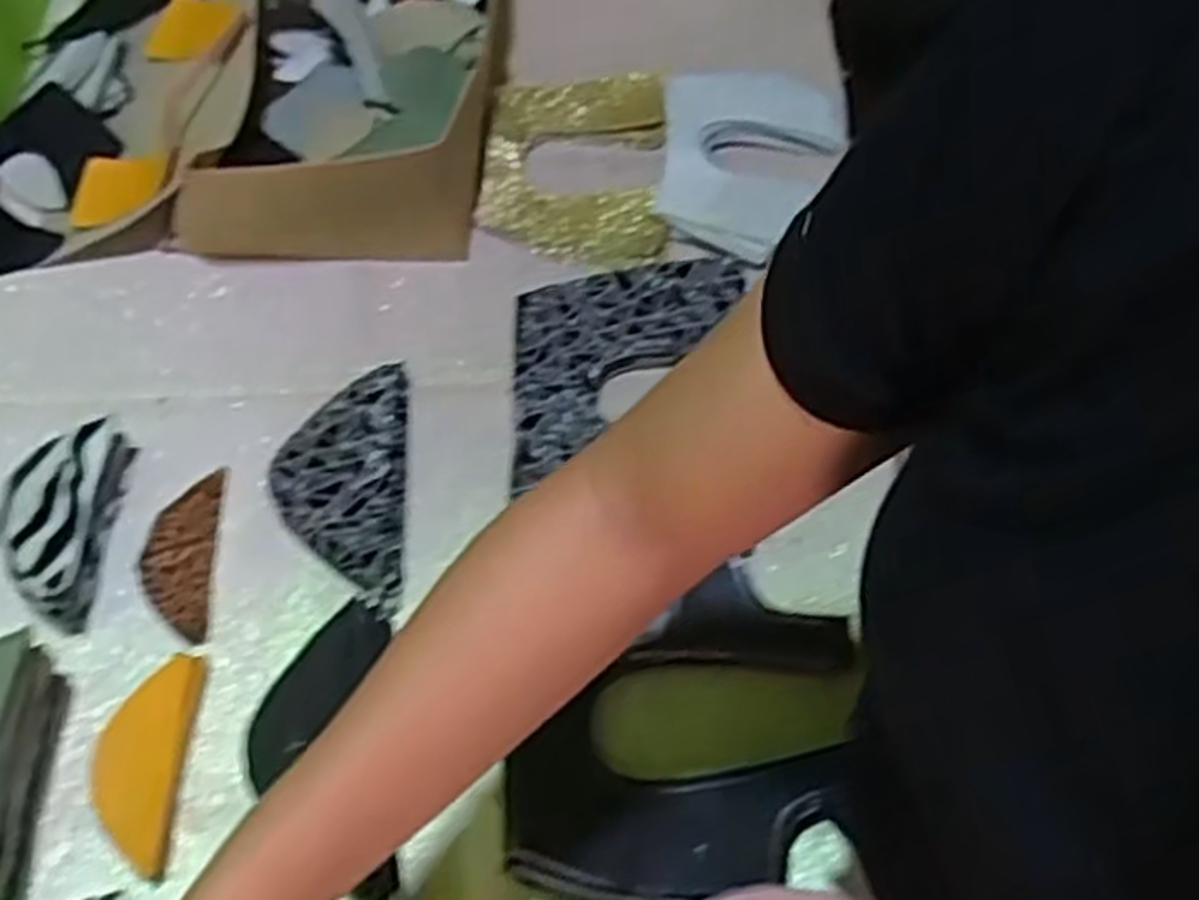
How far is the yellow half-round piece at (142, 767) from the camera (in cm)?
59.1
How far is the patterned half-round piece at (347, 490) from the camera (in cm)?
67.2
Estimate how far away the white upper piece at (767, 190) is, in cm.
77.3
